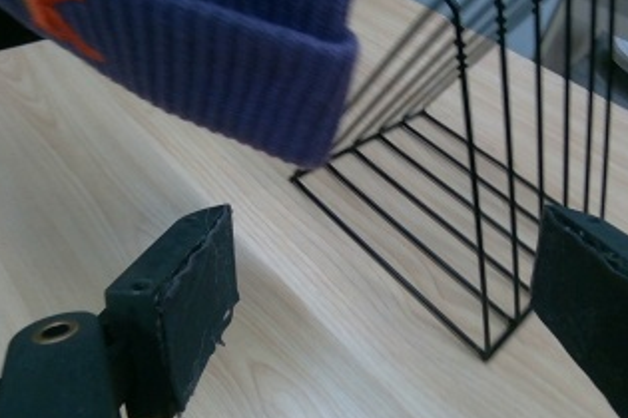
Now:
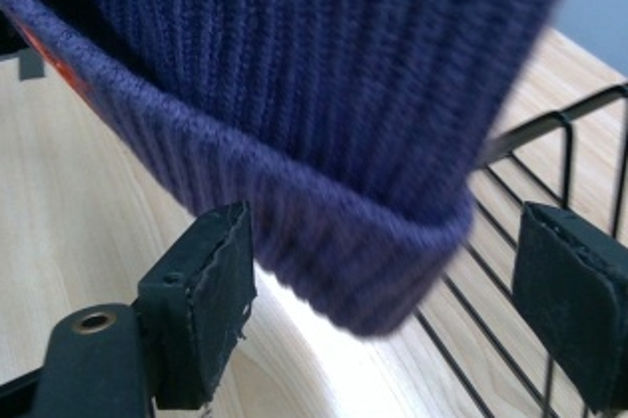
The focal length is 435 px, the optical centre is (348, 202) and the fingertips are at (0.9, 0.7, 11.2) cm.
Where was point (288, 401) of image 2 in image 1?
[256, 334]
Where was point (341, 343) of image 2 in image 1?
[299, 279]
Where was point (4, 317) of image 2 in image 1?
out of view
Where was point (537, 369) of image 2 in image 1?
[473, 274]
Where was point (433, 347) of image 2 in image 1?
[382, 270]
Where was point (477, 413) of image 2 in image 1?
[429, 316]
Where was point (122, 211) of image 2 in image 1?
[59, 199]
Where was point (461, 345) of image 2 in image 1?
[406, 265]
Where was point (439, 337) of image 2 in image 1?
[387, 262]
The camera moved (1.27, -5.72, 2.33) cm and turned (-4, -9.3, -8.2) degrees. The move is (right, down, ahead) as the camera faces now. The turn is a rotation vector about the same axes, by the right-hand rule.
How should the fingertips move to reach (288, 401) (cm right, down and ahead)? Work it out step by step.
Same point in image 1: (256, 334)
Lens distortion: small
With the camera's turn undone = (256, 334) rotated by (4, 9.3, 8.2) degrees = (314, 290)
Parallax in y = 290 − 401 = -111 px
Pixels from centre = 290 − 202 = 88 px
Depth = (focal length × move down − pixels from centre × move ahead) / parallax = (435 × (-5.72) − 88 × 2.33) / (-111) = (-2488.2 − 205.04) / (-111) = -2693.24 / (-111) = 24.3 cm
Right of the camera = (x − centre x) × depth / focal length = (288 − 348) × 24.3 / 435 = -3.4 cm
Down from the camera = (y − centre y) × depth / focal length = (401 − 202) × 24.3 / 435 = 11.1 cm
Offset = (right, down, depth) − fingertips = (-3.4, 11.1, 24.3) − (0.9, 0.7, 11.2) = (-4.3, 10.4, 13.1) cm
Is that point where the fingertips would close? no
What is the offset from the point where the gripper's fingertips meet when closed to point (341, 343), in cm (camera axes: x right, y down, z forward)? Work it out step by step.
Same point in image 1: (299, 279)
Lens distortion: small
With the camera's turn undone = (299, 279) rotated by (4, 9.3, 8.2) degrees = (362, 245)
Parallax in y = 245 − 343 = -98 px
Pixels from centre = 245 − 202 = 43 px
Depth = (focal length × move down − pixels from centre × move ahead) / parallax = (435 × (-5.72) − 43 × 2.33) / (-98) = (-2488.2 − 100.19) / (-98) = -2588.39 / (-98) = 26.4 cm
Right of the camera = (x − centre x) × depth / focal length = (341 − 348) × 26.4 / 435 = -0.4 cm
Down from the camera = (y − centre y) × depth / focal length = (343 − 202) × 26.4 / 435 = 8.6 cm
Offset = (right, down, depth) − fingertips = (-0.4, 8.6, 26.4) − (0.9, 0.7, 11.2) = (-1.3, 7.9, 15.2) cm
Is that point where the fingertips would close? no
